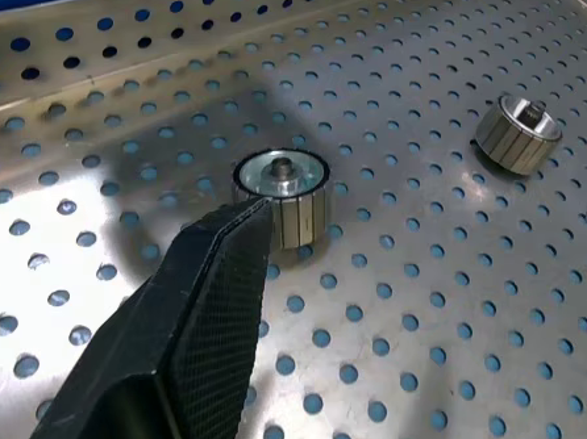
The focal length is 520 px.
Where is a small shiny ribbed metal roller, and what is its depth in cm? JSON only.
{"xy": [516, 133], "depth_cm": 22.7}
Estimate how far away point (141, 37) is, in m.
0.216
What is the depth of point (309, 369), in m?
0.166
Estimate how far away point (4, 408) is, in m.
0.138
